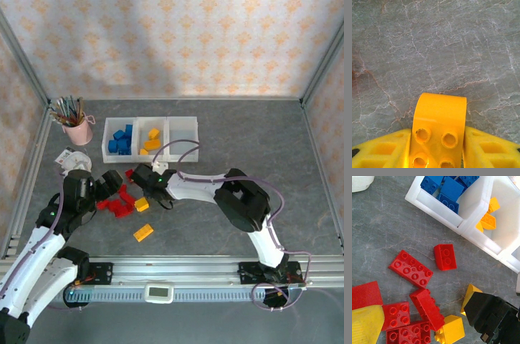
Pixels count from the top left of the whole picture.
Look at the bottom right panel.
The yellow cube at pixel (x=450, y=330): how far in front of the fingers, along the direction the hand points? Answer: approximately 7.8 cm
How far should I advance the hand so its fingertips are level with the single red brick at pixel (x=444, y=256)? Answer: approximately 15.9 cm
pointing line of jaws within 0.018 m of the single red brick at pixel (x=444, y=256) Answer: no
